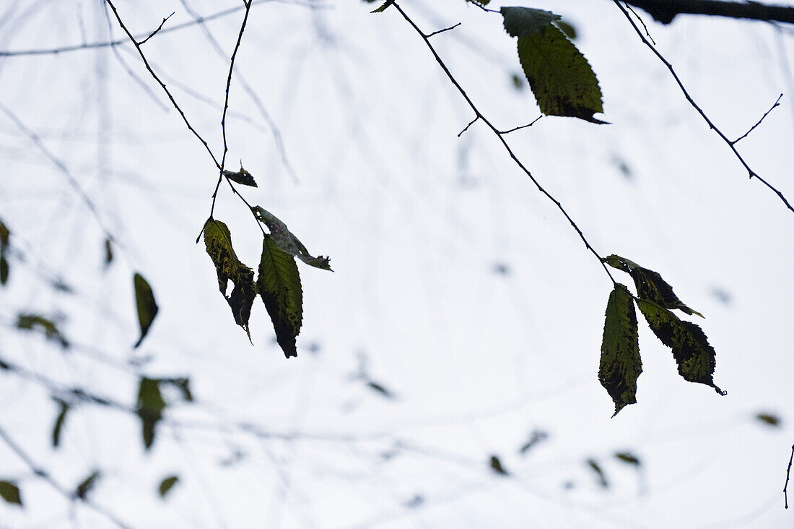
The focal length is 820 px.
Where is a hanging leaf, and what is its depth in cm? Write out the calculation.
Pixel: (620, 349)
Edges: (618, 284), (620, 410)
Size in pixels = √((620 - 618)² + (410 - 284)²) = 126 px
True size ≈ 7.0 cm
Depth = focal length × true size / size in pixels = 820 × 7.0 / 126 = 45.6 cm
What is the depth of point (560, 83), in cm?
41.5
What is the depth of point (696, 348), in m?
0.454
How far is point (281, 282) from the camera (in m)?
0.456
